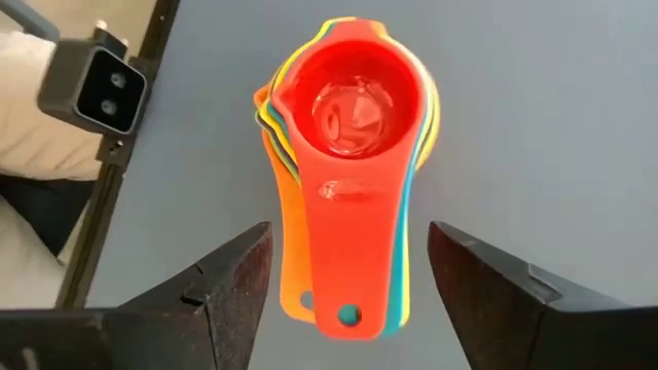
Relative to the camera, pixel <588, 67> is deeper than the red cup at <352, 108> by 5.0 cm.
The distance separating the red cup at <352, 108> and pixel <588, 67> is roughly 17.0 cm.
The estimated depth of pixel <414, 245> from the camera is 20.8 cm.
From where the picture was taken, pixel <497, 171> is about 21.0 cm away.
